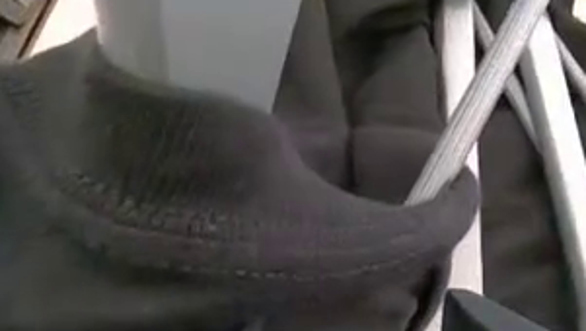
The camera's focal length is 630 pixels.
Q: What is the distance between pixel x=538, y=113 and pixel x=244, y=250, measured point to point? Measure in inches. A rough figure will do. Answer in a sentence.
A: The distance is about 11 in.
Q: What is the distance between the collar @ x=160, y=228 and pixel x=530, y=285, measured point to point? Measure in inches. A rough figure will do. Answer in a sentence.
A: The distance is about 11 in.
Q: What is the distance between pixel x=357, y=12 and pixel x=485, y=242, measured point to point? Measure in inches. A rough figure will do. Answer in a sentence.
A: The distance is about 5 in.
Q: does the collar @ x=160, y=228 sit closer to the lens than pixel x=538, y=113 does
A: yes
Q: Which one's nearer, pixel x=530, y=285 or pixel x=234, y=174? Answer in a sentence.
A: Pretty sure it's pixel x=234, y=174.
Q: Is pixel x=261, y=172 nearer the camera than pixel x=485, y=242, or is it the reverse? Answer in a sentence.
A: That's pixel x=261, y=172.
